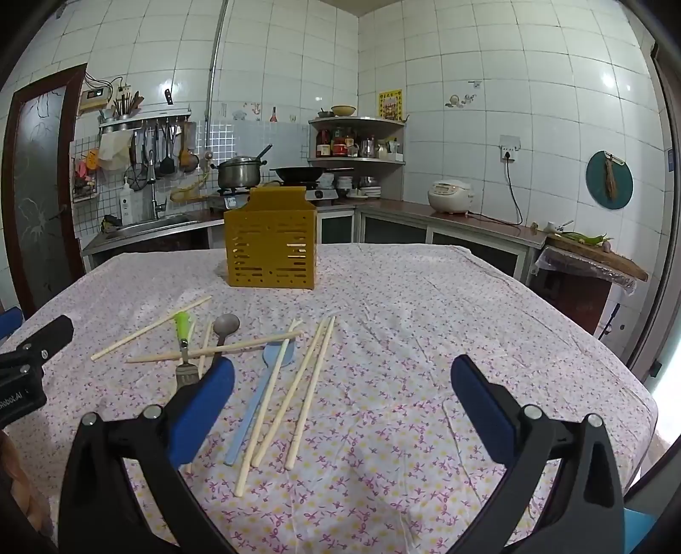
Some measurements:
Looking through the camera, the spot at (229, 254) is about 41.9 cm away.
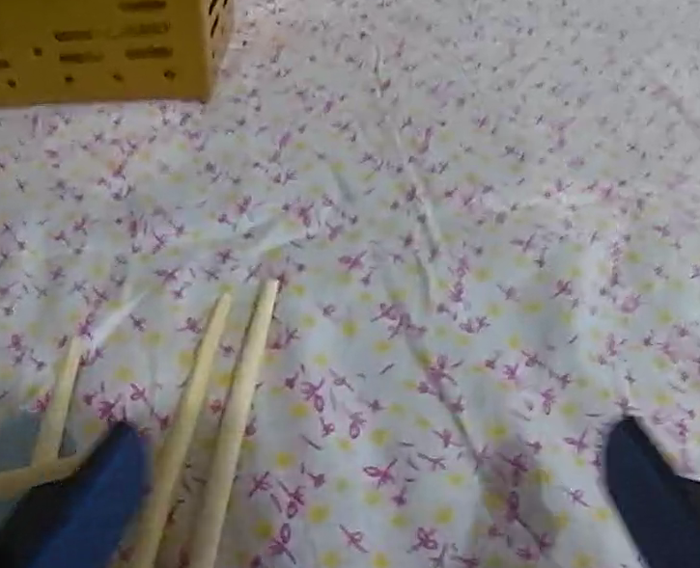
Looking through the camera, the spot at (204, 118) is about 22.4 cm away.
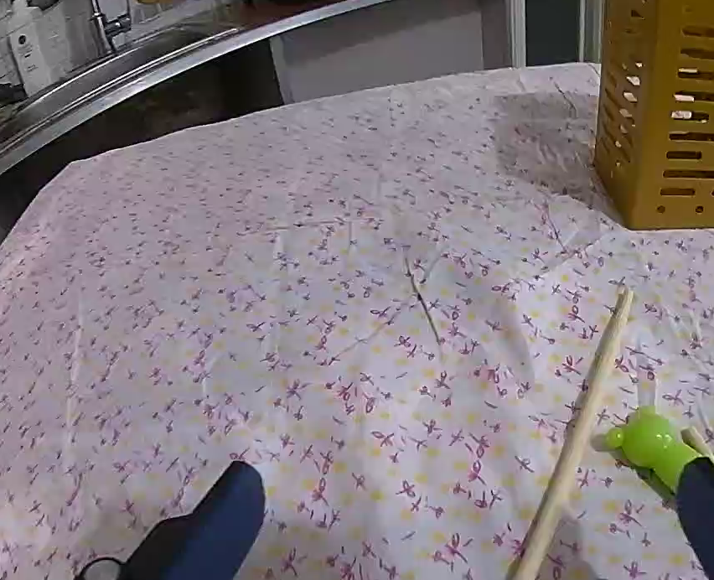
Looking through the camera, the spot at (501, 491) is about 15.3 cm away.
